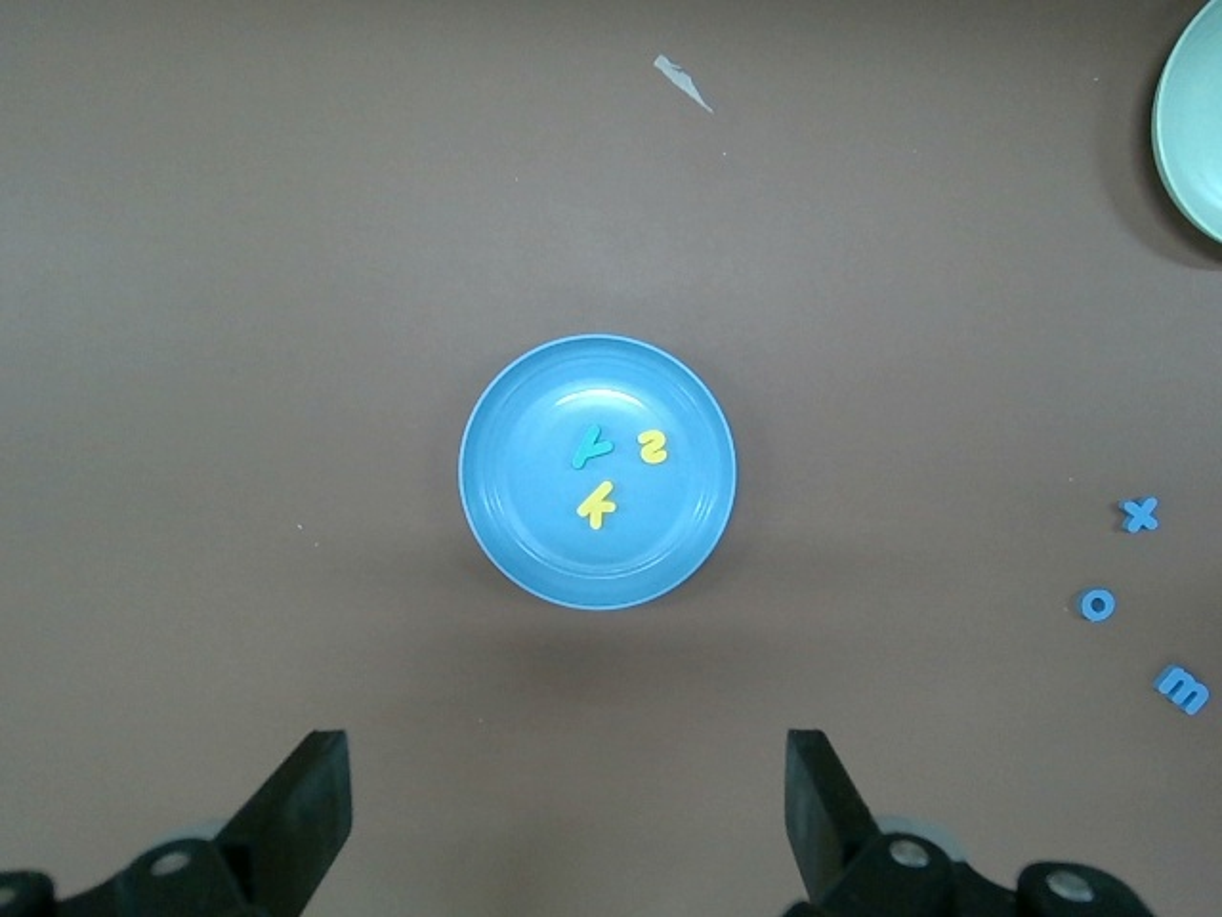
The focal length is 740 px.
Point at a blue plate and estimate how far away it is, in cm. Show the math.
Pixel: (516, 516)
Endpoints: (459, 472), (736, 472)
Apparent size = 736 - 459 = 277 px
Actual size ≈ 19.7 cm
Depth = focal length · actual size / apparent size = 740 · 19.7 / 277 = 52.6 cm
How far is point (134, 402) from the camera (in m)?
0.547
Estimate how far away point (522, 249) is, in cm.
53.6
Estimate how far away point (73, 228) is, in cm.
53.5
